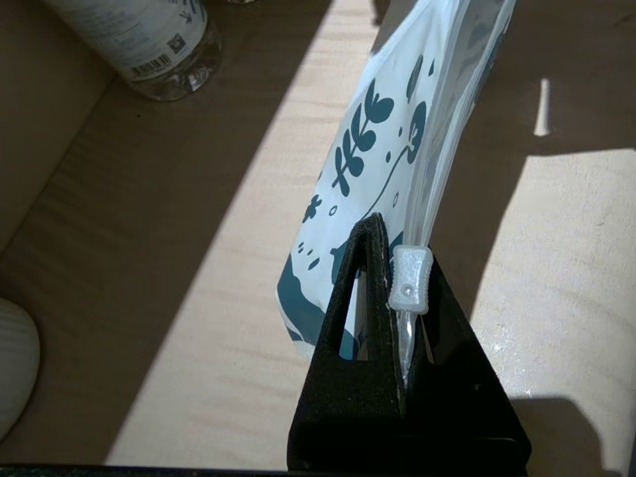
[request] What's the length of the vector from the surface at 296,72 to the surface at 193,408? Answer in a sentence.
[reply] Measured in 3D, the distance from the surface at 296,72 to the surface at 193,408 is 19.5 centimetres.
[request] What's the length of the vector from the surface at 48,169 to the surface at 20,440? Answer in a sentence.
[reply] Measured in 3D, the distance from the surface at 48,169 to the surface at 20,440 is 16.9 centimetres.
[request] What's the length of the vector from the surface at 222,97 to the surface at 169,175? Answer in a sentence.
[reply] Measured in 3D, the distance from the surface at 222,97 to the surface at 169,175 is 6.0 centimetres.
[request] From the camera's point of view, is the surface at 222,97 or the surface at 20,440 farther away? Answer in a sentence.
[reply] Depth comparison of the surface at 20,440 and the surface at 222,97: the farther is the surface at 222,97.
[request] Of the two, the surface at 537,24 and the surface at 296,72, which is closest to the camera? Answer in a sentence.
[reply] Of the surface at 537,24 and the surface at 296,72, nearest the camera position is the surface at 537,24.
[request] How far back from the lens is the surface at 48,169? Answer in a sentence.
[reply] Measured from the camera, the surface at 48,169 is 30.1 centimetres away.
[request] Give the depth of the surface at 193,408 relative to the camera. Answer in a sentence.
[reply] In this image, the depth of the surface at 193,408 is roughly 20.2 centimetres.
